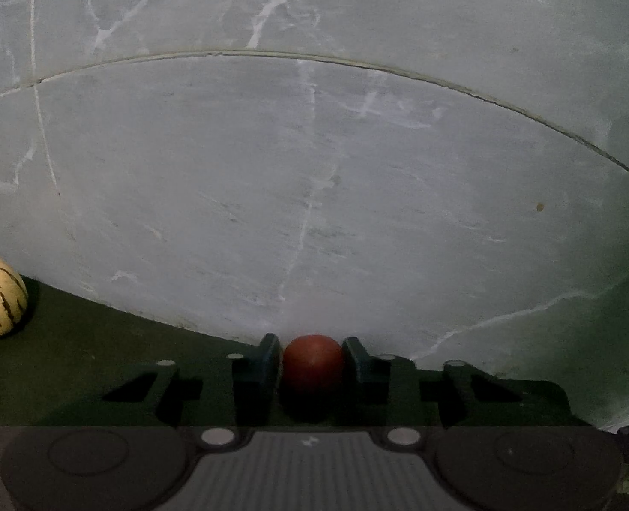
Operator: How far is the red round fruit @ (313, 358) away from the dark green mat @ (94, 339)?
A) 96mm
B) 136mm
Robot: B
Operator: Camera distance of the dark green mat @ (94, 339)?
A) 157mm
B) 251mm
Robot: A
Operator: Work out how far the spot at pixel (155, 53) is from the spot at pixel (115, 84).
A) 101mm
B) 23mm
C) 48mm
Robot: B
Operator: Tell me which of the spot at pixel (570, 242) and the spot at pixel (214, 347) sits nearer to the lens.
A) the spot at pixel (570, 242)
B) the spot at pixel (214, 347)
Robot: A
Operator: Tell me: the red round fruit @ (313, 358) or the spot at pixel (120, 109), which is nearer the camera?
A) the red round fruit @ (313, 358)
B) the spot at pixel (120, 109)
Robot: B
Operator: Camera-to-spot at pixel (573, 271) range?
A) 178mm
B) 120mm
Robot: B
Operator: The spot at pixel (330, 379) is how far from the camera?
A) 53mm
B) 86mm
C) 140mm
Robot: C
